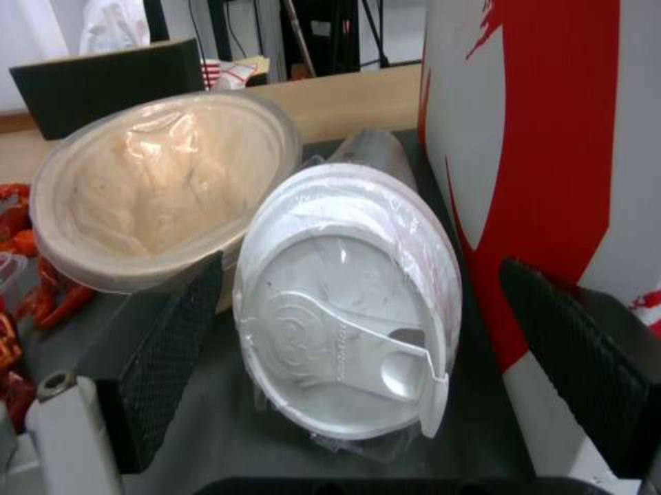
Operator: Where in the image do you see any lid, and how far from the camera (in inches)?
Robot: column 344, row 303, 4in
